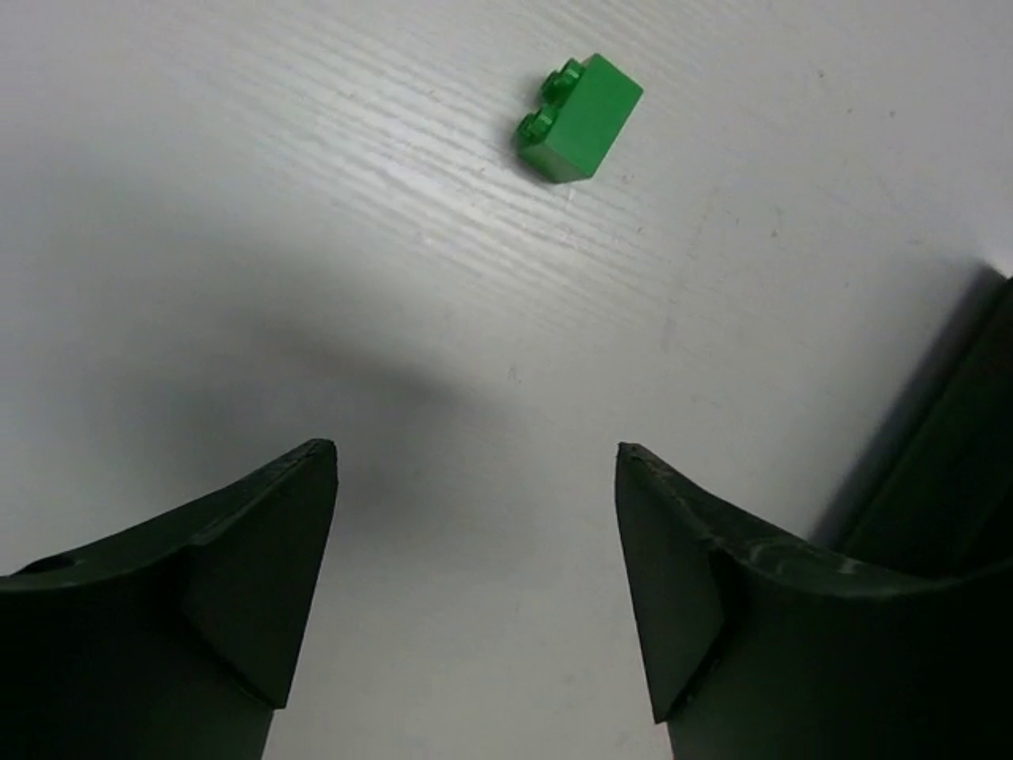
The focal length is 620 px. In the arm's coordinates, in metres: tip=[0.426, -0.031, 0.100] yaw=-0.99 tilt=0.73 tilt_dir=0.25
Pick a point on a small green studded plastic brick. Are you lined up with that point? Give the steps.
Small green studded plastic brick: at (589, 98)
Where the gripper would land if it went straight down: (418, 386)
Offset right in the image ≈ 0.049 m
Offset up in the image ≈ 0.095 m
Image right, in the arm's axes = (cos(yaw), sin(yaw)) = (cos(-0.99), sin(-0.99)) = (0.549, -0.836)
Image up, in the arm's axes = (-sin(yaw), cos(yaw)) = (0.836, 0.549)
Move = offset right × image right + offset up × image up = 0.049 × (0.549, -0.836) + 0.095 × (0.836, 0.549) = (0.106, 0.011) m
Goal = tip + move = (0.426, -0.031) + (0.106, 0.011) = (0.532, -0.020) m
Distance to move = √(0.106² + 0.011²) = 0.107 m
Lined up (within 0.02 m)? 0.107 ≥ 0.02, so no
